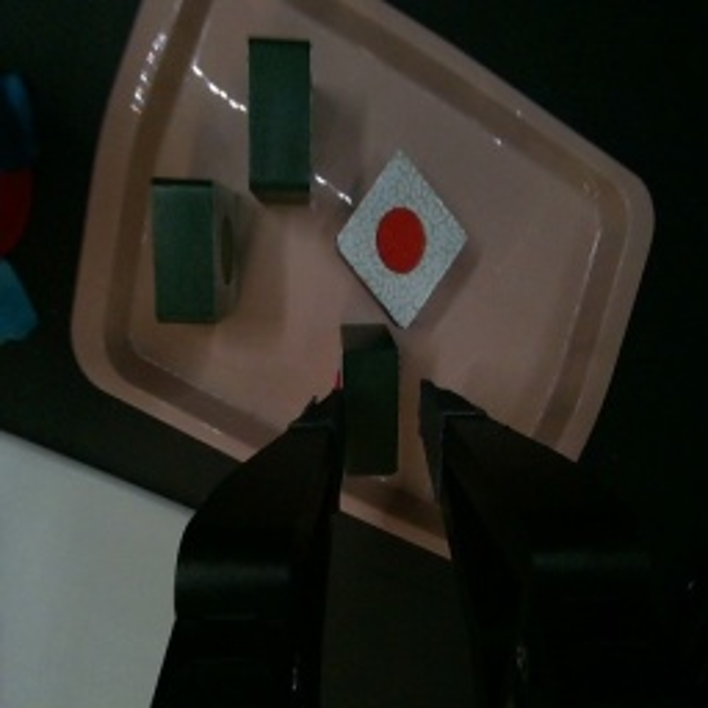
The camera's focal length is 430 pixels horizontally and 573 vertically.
Give the depth of point 98,214 relative to the camera. (in cm) Digits only.
16.5
Distance of point 347,103 relative to point 170,264? (in cm) Digits only.
8.6
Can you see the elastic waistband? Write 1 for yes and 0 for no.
0
